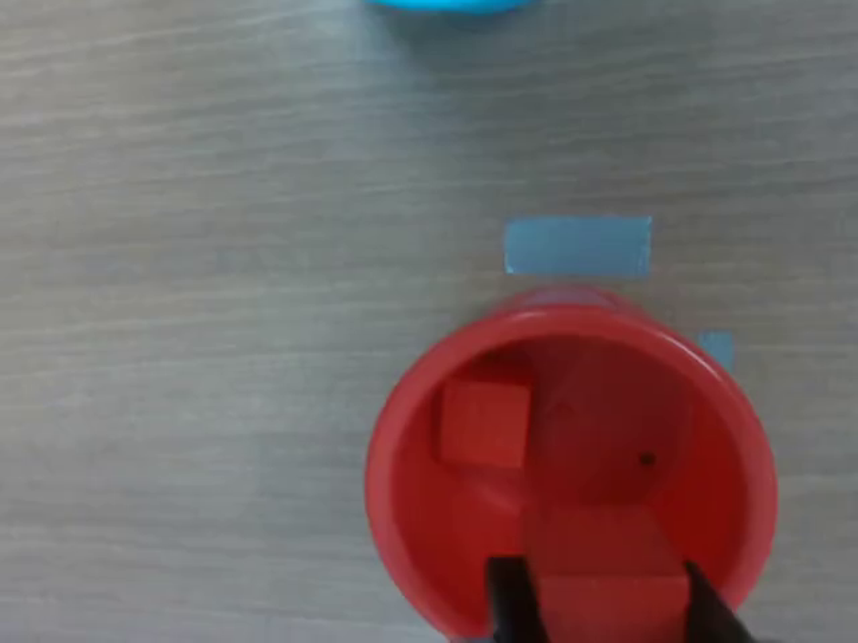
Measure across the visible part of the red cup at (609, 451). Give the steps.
Actual size ≈ 9.2 cm
Opposite edges: (367, 478), (764, 434)
Apparent size = √((764 - 367)² + (478 - 434)²) = 399 px
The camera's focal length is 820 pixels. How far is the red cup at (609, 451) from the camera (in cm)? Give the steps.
Depth = focal length · actual size / apparent size = 820 · 9.2 / 399 = 18.9 cm
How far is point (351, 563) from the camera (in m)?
0.291
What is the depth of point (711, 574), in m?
0.198
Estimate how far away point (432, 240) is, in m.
0.259
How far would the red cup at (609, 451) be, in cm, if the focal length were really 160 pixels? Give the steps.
Depth = focal length · actual size / apparent size = 160 · 9.2 / 399 = 3.7 cm
